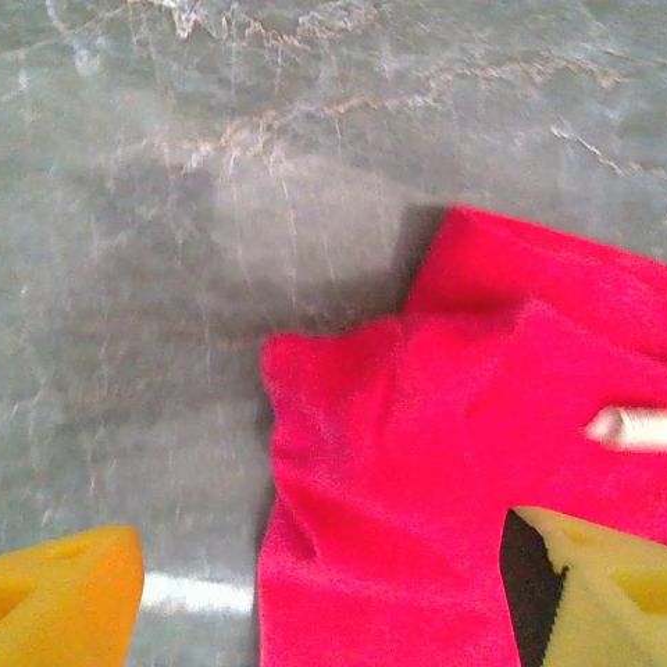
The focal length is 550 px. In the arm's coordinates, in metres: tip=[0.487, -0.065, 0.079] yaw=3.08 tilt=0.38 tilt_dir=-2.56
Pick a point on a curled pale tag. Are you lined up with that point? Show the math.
Curled pale tag: at (627, 430)
Where the gripper would land: (248, 406)
Offset right in the image ≈ 0.111 m
Offset up in the image ≈ -0.013 m
Image right, in the arm's axes = (cos(yaw), sin(yaw)) = (cos(3.08), sin(3.08)) = (-0.998, 0.062)
Image up, in the arm's axes = (-sin(yaw), cos(yaw)) = (-0.062, -0.998)
Move = offset right * image right + offset up * image up = 0.111 * (-0.998, 0.062) + (-0.013) * (-0.062, -0.998) = (-0.110, 0.020) m
New position = tip + move = (0.487, -0.065) + (-0.110, 0.020) = (0.377, -0.045) m
Distance to move = sqrt((-0.110)^2 + 0.020^2) = 0.112 m
Lined up (within 0.02 m)? 0.112 >= 0.02, so no
